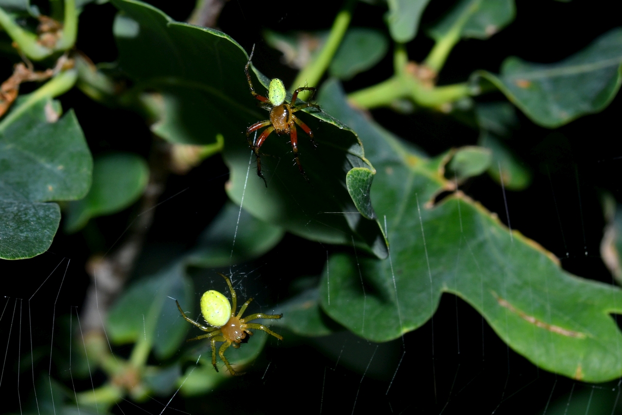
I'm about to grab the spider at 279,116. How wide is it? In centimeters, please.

About 0.8 centimeters.

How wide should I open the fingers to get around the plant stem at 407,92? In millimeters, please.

About 3 millimeters.

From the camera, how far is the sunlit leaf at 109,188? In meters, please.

About 0.085 meters.

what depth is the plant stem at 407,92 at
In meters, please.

About 0.083 meters.

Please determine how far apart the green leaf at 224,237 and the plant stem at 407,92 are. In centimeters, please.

About 3.1 centimeters.

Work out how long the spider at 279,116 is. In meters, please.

About 0.015 meters.

